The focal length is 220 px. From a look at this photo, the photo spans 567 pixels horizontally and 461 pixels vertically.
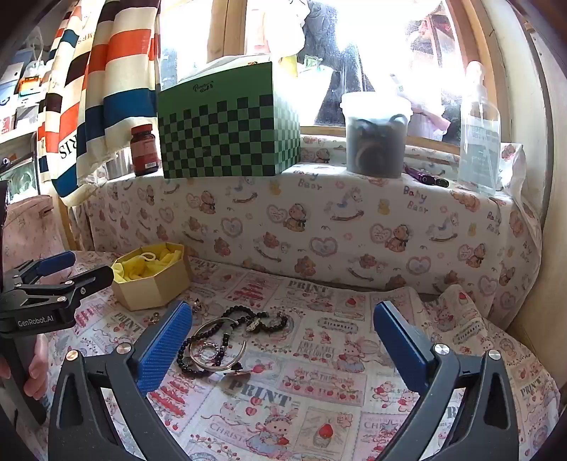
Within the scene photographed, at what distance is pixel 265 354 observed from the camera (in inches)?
7.33

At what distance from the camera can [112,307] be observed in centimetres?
21.8

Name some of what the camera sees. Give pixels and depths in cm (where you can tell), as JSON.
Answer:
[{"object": "black bead bracelet", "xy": [212, 337]}, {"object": "lidded tub", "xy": [376, 137], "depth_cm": 22.2}, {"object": "spray bottle", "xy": [478, 135]}]

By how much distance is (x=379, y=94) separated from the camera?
198 millimetres

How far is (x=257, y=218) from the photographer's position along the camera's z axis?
0.961 feet

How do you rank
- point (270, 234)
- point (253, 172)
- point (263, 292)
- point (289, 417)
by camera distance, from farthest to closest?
point (270, 234), point (263, 292), point (253, 172), point (289, 417)

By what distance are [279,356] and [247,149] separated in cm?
21.9

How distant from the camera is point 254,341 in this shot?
203mm

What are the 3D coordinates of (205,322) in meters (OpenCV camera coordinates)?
(-0.088, 0.094, 0.222)

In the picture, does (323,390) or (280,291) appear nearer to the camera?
(323,390)

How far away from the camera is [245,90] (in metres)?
0.195

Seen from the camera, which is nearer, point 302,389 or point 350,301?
point 302,389

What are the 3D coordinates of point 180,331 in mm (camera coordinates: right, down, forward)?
(-49, 44, 89)

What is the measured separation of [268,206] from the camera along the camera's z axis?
0.279 metres

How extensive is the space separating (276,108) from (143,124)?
0.300 metres

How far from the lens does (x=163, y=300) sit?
0.230 m

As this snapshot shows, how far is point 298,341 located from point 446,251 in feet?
0.725

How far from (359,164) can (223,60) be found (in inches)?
9.37
